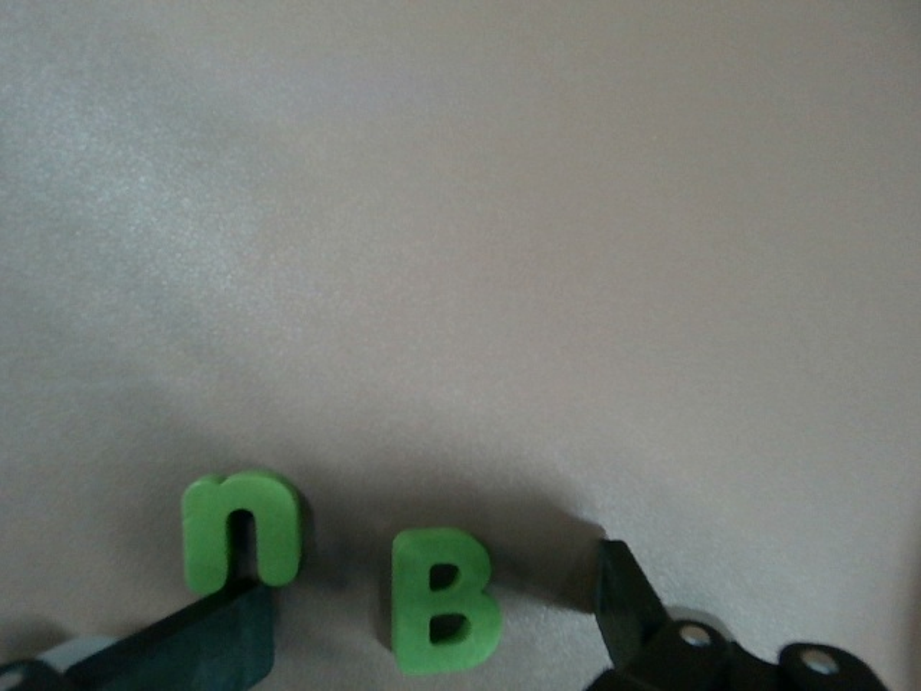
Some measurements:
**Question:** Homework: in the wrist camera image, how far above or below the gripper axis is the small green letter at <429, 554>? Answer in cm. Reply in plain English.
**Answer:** Go 1.7 cm up.

